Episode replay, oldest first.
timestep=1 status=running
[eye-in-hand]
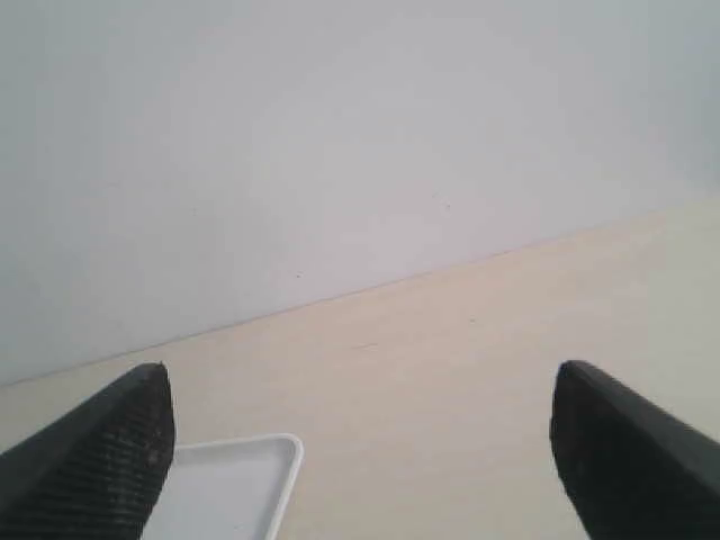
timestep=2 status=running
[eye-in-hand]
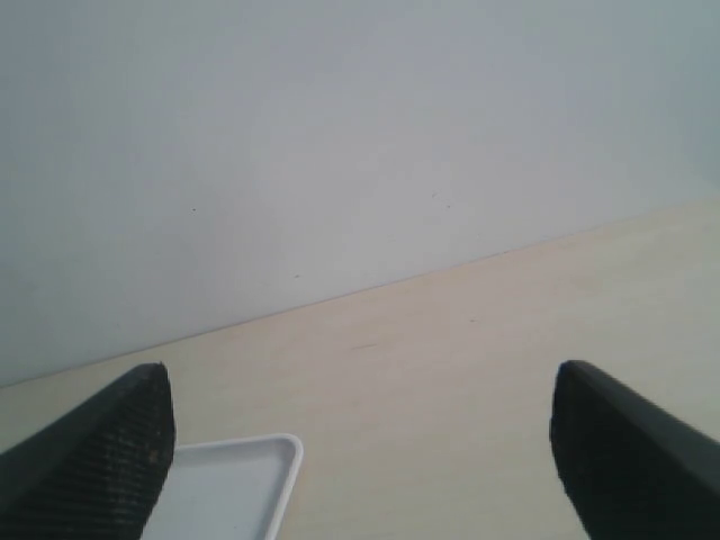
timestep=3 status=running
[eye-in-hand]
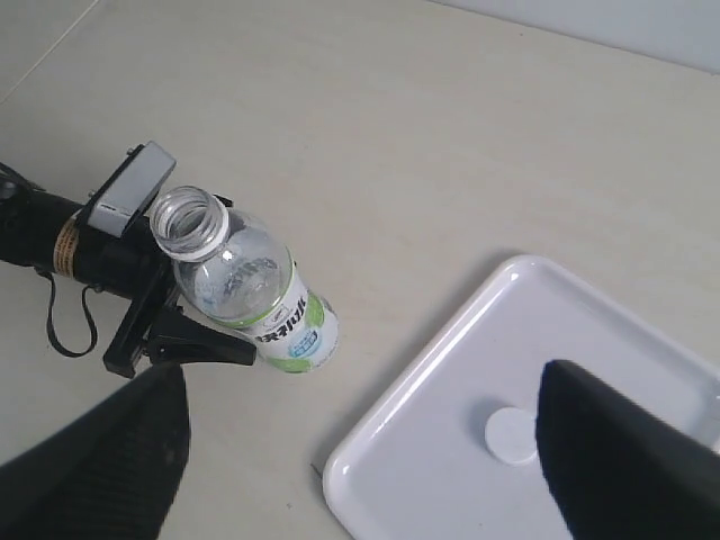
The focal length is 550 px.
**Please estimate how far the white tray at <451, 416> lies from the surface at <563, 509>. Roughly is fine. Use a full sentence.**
The surface at <563, 509> lies at a distance from the white tray at <451, 416> of about 34 cm.

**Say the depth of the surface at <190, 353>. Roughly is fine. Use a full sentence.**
Relative to the camera, the surface at <190, 353> sits at a depth of 37 cm.

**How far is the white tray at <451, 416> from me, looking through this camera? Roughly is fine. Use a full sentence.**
Seen from the camera, the white tray at <451, 416> lies at a depth of 44 cm.

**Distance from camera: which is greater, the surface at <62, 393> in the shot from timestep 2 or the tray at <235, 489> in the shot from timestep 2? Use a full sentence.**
Ranking the surface at <62, 393> in the shot from timestep 2 and the tray at <235, 489> in the shot from timestep 2 by depth, the farther comes out as the surface at <62, 393> in the shot from timestep 2.

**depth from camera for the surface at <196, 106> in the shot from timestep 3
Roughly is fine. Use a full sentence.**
Relative to the camera, the surface at <196, 106> in the shot from timestep 3 sits at a depth of 66 cm.

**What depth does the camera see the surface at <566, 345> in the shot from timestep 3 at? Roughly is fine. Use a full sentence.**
The depth at the surface at <566, 345> in the shot from timestep 3 is 44 cm.

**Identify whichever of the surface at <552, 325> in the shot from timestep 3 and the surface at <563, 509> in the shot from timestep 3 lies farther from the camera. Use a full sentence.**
Looking at the surface at <552, 325> in the shot from timestep 3 and the surface at <563, 509> in the shot from timestep 3, the one further back is the surface at <552, 325> in the shot from timestep 3.

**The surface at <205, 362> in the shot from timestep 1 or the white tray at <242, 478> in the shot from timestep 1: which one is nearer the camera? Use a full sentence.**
Of the surface at <205, 362> in the shot from timestep 1 and the white tray at <242, 478> in the shot from timestep 1, nearest the camera position is the white tray at <242, 478> in the shot from timestep 1.

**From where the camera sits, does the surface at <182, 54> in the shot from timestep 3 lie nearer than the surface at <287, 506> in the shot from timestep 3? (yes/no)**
no

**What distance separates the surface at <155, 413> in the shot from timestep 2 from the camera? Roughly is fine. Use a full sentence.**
The z-distance from the camera to the surface at <155, 413> in the shot from timestep 2 is 11 cm.

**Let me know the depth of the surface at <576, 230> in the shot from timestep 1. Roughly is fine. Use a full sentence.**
The surface at <576, 230> in the shot from timestep 1 has a depth from the camera of 70 cm.

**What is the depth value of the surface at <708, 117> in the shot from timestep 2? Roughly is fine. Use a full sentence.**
The z-distance from the camera to the surface at <708, 117> in the shot from timestep 2 is 65 cm.

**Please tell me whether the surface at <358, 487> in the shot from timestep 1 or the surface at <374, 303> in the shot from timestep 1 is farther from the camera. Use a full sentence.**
Measured from the camera, the farther of the surface at <358, 487> in the shot from timestep 1 and the surface at <374, 303> in the shot from timestep 1 is the surface at <374, 303> in the shot from timestep 1.

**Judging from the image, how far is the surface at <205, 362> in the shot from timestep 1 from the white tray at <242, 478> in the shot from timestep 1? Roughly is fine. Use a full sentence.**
The direct distance between the surface at <205, 362> in the shot from timestep 1 and the white tray at <242, 478> in the shot from timestep 1 works out to 23 cm.

